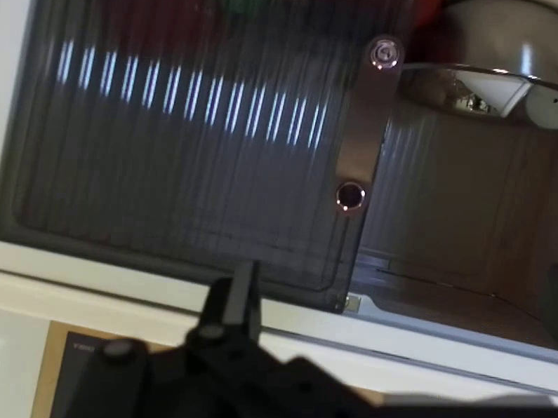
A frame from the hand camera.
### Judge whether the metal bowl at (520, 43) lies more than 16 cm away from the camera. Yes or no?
Yes

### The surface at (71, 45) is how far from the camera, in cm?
28.0 cm

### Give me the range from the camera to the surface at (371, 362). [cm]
28.0 cm

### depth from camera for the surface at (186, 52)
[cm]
27.9 cm

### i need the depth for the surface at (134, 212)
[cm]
28.5 cm

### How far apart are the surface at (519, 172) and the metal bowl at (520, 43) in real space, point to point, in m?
0.208 m

